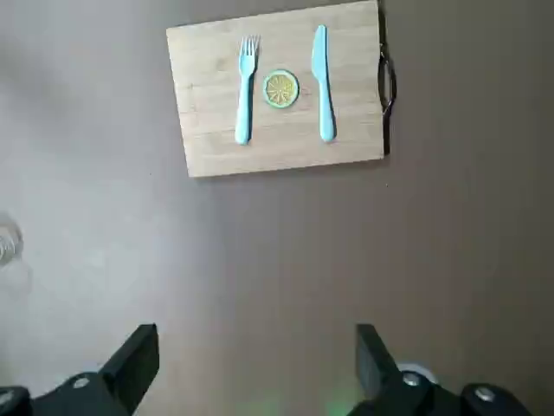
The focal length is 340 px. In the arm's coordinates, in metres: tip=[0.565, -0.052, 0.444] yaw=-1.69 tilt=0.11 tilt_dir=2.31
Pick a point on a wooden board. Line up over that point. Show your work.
Wooden board: at (286, 140)
Where the gripper would land: (293, 190)
Error right in the picture ~ -0.011 m
Error up in the picture ~ 0.084 m
Picture right, in the arm's axes = (cos(yaw), sin(yaw)) = (cos(-1.69), sin(-1.69)) = (-0.119, -0.993)
Picture up, in the arm's axes = (-sin(yaw), cos(yaw)) = (0.993, -0.119)
Move = error right * picture right + error up * picture up = -0.011 * (-0.119, -0.993) + 0.084 * (0.993, -0.119) = (0.085, 0.001) m
Goal = tip + move = (0.565, -0.052) + (0.085, 0.001) = (0.650, -0.051) m
Length of the move = sqrt(0.085**2 + 0.001**2) = 0.085 m
Already lined up (within 0.02 m)? 0.085 >= 0.02, so no
